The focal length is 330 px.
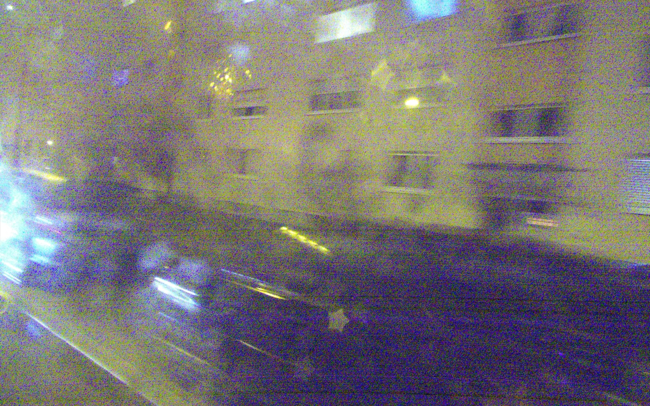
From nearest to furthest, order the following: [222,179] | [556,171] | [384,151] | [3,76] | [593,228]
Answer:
[556,171], [593,228], [384,151], [222,179], [3,76]

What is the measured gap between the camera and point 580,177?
28.1 feet

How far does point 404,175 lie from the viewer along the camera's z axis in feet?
38.7

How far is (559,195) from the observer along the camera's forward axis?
29.8 ft

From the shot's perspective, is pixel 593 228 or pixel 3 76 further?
pixel 3 76

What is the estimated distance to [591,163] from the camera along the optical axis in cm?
846

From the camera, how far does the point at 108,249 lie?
15.7 ft

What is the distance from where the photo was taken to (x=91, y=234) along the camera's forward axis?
4.63 meters

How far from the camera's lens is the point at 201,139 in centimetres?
1790

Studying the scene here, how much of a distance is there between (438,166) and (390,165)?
5.78ft

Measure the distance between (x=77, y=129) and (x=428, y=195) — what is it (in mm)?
25311

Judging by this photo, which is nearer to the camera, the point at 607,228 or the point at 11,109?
the point at 607,228

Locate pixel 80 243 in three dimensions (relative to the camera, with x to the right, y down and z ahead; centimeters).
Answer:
(-333, 41, 452)

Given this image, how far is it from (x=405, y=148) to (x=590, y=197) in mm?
5207

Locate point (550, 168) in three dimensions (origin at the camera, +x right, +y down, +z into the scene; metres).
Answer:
(6.15, -1.15, 9.18)

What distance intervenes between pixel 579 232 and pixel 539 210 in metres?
1.27

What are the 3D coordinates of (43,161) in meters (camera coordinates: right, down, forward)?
(-21.16, -3.66, 25.02)

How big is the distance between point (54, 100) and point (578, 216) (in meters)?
31.3

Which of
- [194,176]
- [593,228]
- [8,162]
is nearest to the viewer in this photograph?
[593,228]

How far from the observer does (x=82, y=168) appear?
958 inches

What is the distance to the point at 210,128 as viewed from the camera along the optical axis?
57.5 ft

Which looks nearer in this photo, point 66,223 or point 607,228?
point 66,223

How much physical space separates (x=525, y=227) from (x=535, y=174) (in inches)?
86.5
